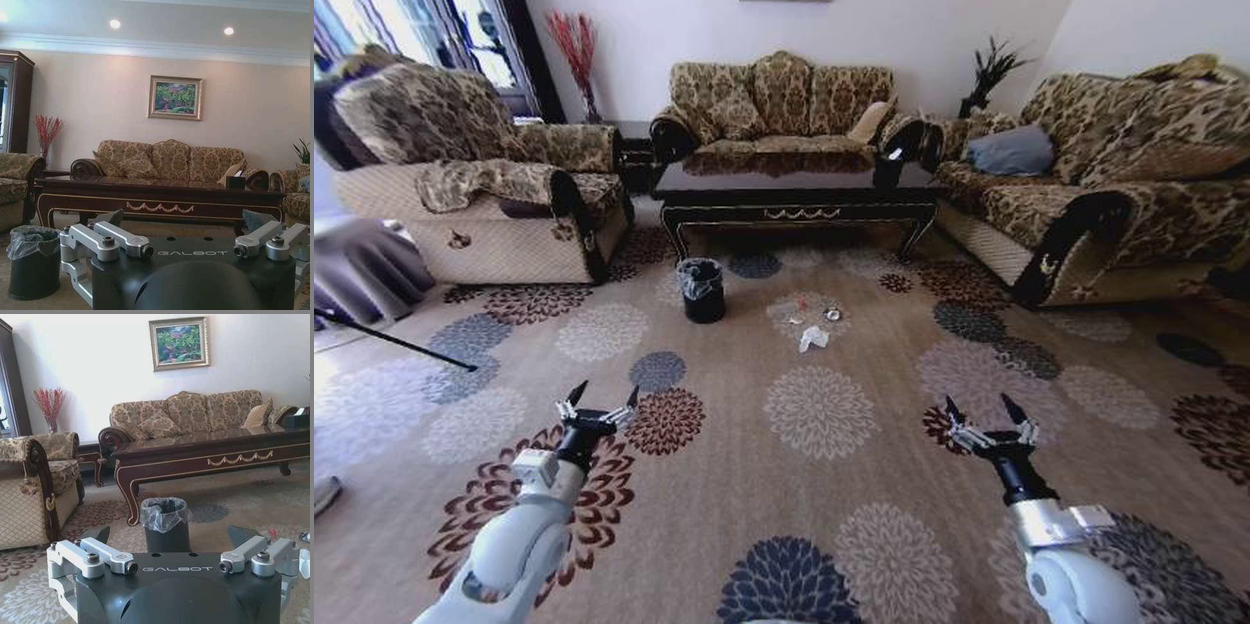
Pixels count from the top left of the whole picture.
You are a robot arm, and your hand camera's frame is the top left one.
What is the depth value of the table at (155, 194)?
67.5 inches.
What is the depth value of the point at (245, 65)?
150.5 inches.
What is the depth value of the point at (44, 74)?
156.4 inches.
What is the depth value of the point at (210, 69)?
151.5 inches.
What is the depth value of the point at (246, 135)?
148.4 inches.
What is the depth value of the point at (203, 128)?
150.1 inches.
